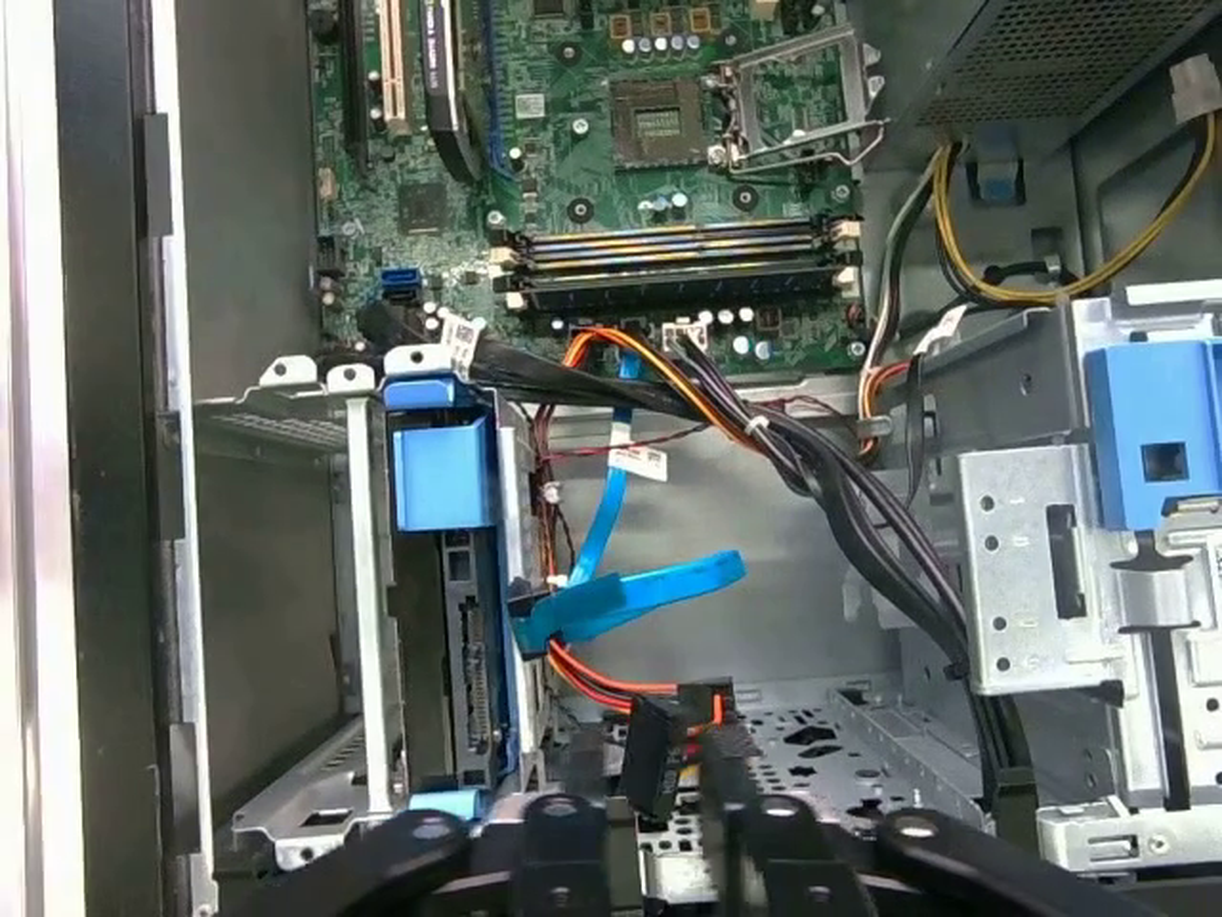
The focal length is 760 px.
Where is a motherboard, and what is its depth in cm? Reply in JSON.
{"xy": [545, 167], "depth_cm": 34.4}
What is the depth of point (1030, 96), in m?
0.295
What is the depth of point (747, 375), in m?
0.340
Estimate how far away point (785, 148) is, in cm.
32.9
